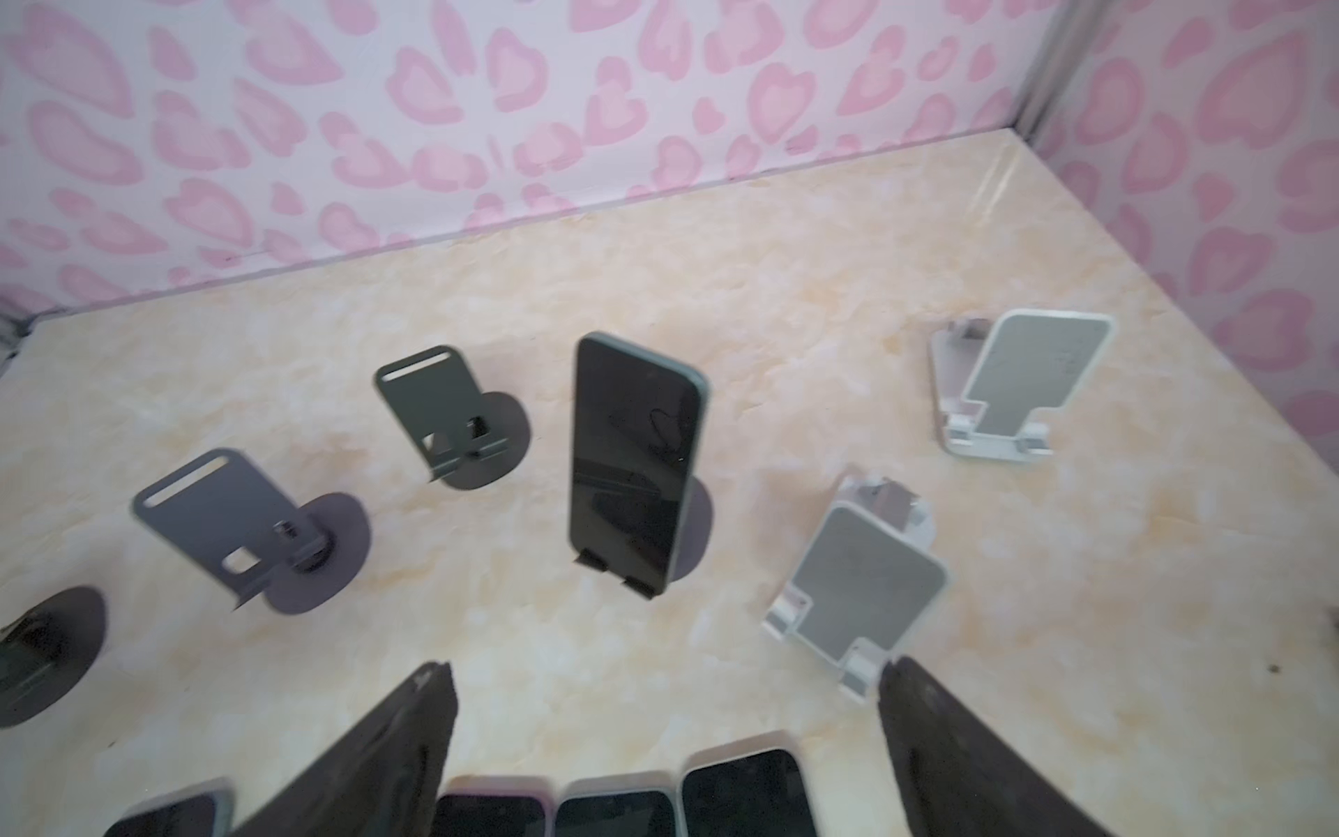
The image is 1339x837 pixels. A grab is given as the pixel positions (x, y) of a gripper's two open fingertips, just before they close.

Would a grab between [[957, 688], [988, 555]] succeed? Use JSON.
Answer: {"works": false, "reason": "misses"}

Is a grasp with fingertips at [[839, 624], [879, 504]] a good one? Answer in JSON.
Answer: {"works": true}

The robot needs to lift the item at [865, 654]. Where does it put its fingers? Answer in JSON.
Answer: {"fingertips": [[796, 519], [950, 629]]}

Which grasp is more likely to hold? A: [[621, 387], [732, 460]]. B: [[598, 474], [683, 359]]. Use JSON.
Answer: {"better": "B", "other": "finger_hits_object"}

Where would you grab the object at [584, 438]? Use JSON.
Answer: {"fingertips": [[570, 374], [711, 459]]}

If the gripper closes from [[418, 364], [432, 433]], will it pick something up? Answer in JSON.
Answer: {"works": true}

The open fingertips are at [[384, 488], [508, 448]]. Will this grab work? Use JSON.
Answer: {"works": false, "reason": "misses"}

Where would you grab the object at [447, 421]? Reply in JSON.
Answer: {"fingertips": [[376, 414], [495, 377]]}

